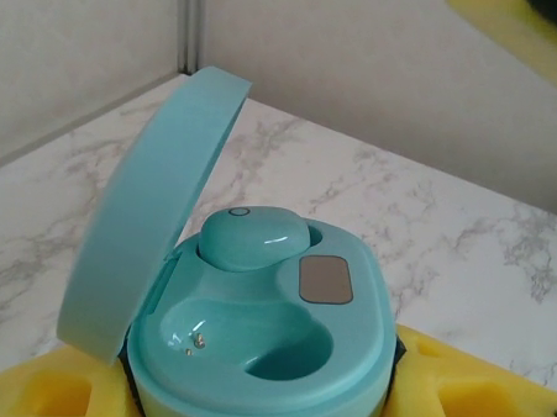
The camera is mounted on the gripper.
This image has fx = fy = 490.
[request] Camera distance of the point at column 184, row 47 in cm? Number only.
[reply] 86.3
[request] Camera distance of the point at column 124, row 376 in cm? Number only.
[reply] 6.6
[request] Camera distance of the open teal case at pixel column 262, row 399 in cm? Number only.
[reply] 5.6
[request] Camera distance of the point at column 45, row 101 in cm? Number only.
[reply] 64.0
